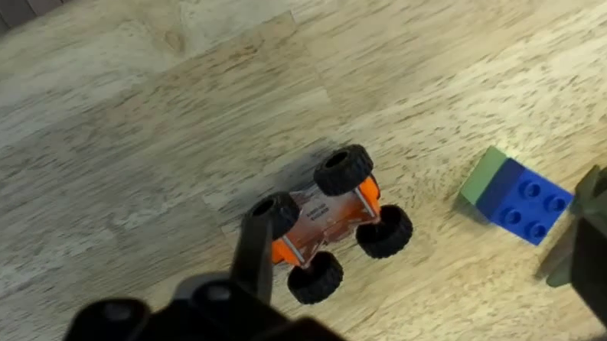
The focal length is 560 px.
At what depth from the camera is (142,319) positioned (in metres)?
0.107

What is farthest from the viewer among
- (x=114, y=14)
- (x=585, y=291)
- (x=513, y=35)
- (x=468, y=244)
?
(x=468, y=244)

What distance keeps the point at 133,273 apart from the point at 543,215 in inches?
8.40

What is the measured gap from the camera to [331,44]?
10.73 inches

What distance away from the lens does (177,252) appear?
302 millimetres

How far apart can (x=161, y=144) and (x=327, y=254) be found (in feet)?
0.323

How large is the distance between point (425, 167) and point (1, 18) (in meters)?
1.059

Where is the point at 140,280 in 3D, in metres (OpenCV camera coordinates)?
(-0.088, 0.060, 0.305)

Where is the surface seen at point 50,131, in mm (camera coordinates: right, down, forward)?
(-120, -18, 270)

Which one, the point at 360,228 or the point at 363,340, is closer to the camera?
the point at 360,228

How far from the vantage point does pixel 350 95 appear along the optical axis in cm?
28.3

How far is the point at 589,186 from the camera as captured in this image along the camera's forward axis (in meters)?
0.310

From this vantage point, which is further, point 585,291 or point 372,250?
point 372,250

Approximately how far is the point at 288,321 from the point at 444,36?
213 millimetres

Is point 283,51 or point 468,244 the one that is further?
point 468,244

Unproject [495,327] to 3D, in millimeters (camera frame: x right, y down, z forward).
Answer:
(119, 97, 344)

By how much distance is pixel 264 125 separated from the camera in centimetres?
28.3

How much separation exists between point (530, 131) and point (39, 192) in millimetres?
255

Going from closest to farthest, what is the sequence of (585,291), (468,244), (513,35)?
(585,291)
(513,35)
(468,244)

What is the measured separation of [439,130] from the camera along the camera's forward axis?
0.295 m

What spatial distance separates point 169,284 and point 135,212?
0.047m

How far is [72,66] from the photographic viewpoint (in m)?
0.262

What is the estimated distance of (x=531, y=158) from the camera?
1.006ft
